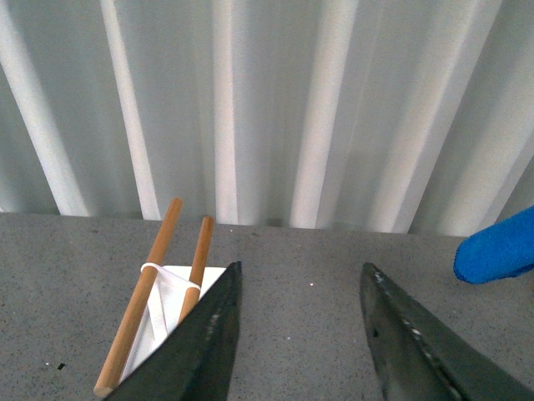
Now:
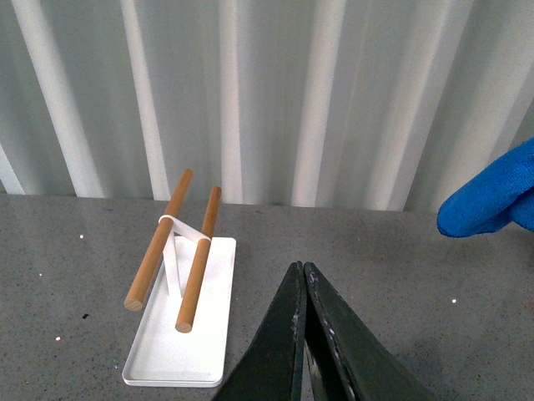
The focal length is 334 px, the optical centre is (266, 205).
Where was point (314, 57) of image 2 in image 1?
[317, 72]
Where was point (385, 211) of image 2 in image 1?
[390, 234]
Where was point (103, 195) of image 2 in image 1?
[87, 213]
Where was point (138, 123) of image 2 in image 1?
[124, 138]
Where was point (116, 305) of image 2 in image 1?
[96, 352]
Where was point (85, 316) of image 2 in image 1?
[61, 366]
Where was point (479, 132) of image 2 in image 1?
[494, 154]
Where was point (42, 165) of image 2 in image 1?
[21, 180]
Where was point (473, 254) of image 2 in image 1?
[484, 286]
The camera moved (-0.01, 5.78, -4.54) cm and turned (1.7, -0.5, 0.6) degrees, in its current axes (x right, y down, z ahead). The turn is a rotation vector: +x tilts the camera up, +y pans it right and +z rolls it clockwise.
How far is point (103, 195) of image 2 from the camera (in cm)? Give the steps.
In image 1: (87, 213)
Lens distortion: small
Corrected for the turn = (87, 213) rotated by (-1.7, 0.5, -0.6) degrees = (91, 225)
Disparity in y = 225 - 195 = 30 px
Pixels from centre = 225 - 205 = 20 px
Depth = (focal length * move down - pixels from centre * move ahead) / disparity = (334 * 5.78 - 20 * (-4.54)) / 30 = (1930.52 - (-90.8)) / 30 = 2021.32 / 30 = 67.4 cm
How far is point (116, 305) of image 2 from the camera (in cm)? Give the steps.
In image 1: (96, 352)
Lens distortion: small
Corrected for the turn = (96, 352) rotated by (-1.7, 0.5, -0.6) degrees = (99, 365)
Disparity in y = 365 - 305 = 60 px
Pixels from centre = 365 - 205 = 160 px
Depth = (focal length * move down - pixels from centre * move ahead) / disparity = (334 * 5.78 - 160 * (-4.54)) / 60 = (1930.52 - (-726.4)) / 60 = 2656.92 / 60 = 44.3 cm
